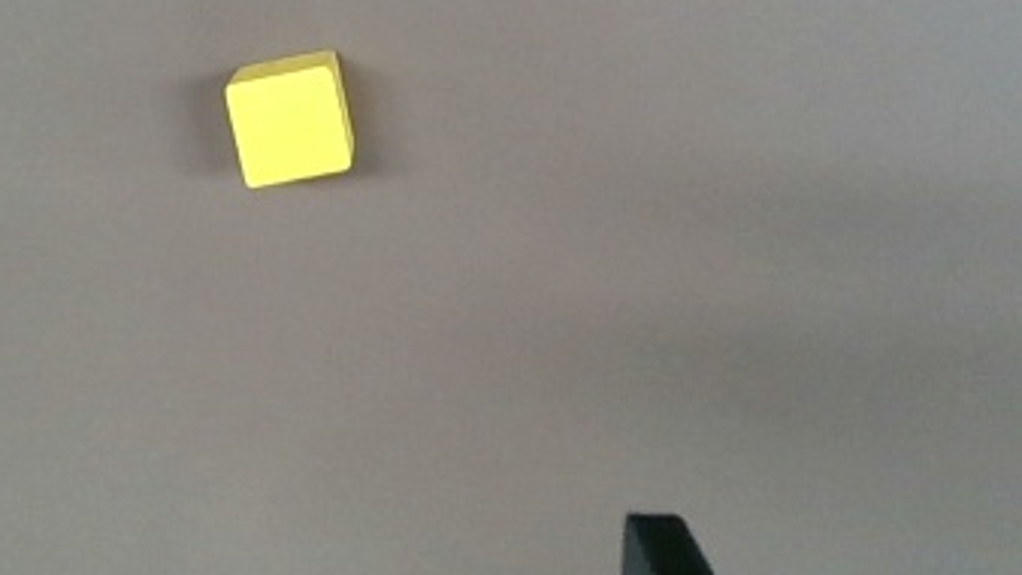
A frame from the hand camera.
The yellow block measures 51 millimeters across.
